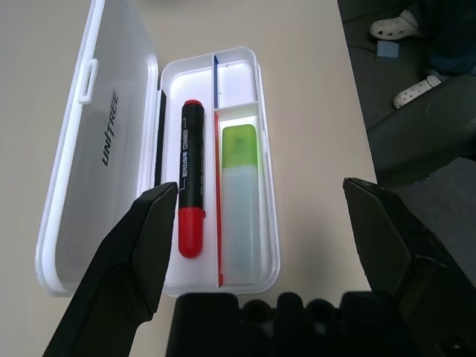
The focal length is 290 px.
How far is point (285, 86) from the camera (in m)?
0.25
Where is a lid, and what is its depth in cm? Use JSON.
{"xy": [105, 160], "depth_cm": 16.5}
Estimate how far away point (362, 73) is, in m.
1.13
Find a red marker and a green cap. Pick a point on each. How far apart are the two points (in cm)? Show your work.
Red marker: at (190, 181), depth ≈ 21.4 cm
Green cap: at (240, 148), depth ≈ 22.4 cm
Offset in the image plane ≈ 4.4 cm
Depth offset = 22.4 - 21.4 = 1.0 cm
Straight-line distance = √(offset in the image plane² + depth offset²) = √(4.4² + 1.0²) = 4.5 cm
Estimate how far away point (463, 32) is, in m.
0.82
